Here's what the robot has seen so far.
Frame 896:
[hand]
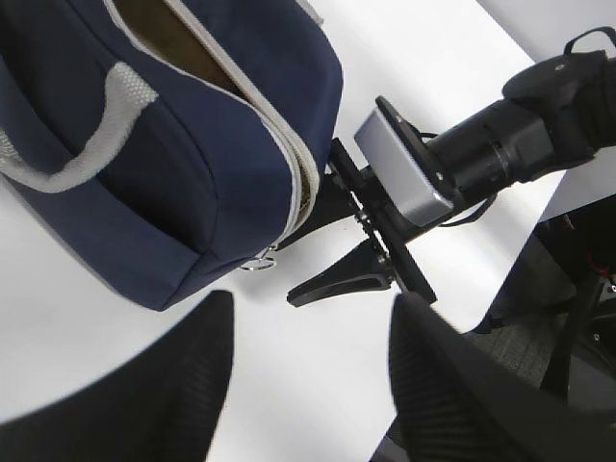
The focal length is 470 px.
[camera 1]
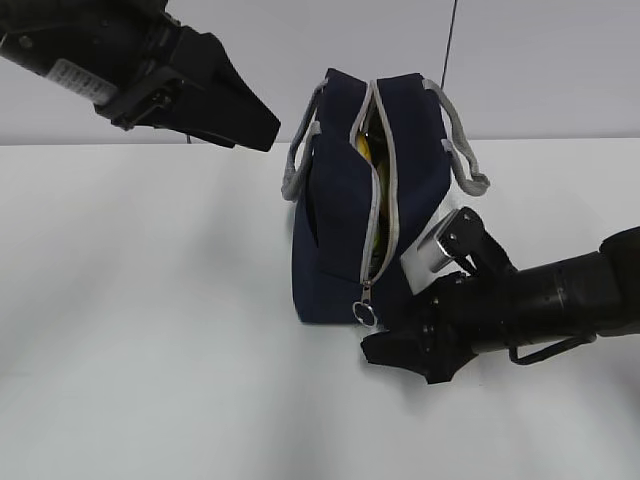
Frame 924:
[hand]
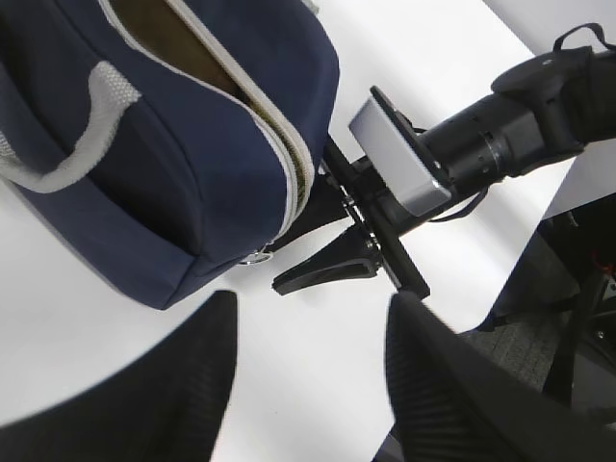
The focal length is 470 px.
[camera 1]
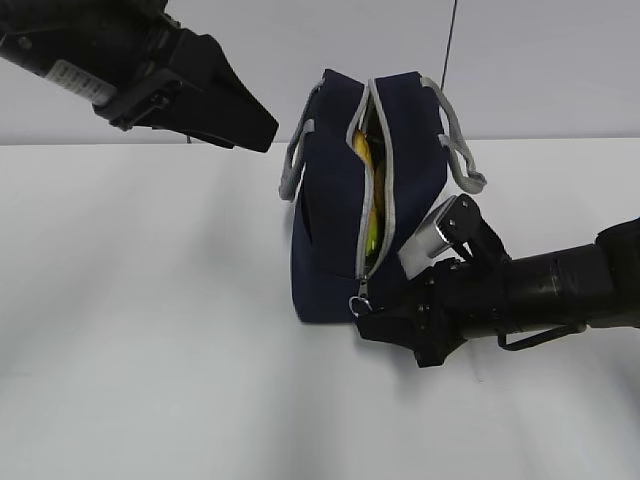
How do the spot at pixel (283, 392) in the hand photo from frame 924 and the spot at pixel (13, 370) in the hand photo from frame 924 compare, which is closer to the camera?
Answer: The spot at pixel (13, 370) in the hand photo from frame 924
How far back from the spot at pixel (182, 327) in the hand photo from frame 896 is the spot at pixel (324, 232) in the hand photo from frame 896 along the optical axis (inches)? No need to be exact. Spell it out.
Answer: Eleven inches
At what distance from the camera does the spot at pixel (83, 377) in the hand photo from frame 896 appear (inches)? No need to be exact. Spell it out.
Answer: Eleven inches
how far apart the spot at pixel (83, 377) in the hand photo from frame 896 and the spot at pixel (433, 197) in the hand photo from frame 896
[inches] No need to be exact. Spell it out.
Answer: Nine inches
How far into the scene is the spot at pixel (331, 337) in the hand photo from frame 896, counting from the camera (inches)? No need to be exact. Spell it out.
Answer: Fourteen inches
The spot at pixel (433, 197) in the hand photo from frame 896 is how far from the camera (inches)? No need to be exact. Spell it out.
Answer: Nine inches
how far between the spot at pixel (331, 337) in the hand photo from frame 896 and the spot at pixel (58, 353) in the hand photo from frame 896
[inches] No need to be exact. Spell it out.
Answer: Seven inches
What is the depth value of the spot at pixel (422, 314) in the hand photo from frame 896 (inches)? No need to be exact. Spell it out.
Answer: Four inches
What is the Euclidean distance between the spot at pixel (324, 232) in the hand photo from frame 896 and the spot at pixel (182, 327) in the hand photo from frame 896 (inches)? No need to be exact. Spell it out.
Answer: Twelve inches
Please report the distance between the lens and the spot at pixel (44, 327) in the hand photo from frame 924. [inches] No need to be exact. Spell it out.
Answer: Eleven inches
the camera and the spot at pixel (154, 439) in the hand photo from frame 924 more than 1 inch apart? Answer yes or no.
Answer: Yes
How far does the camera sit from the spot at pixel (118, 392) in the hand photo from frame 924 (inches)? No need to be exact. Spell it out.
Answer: Three inches
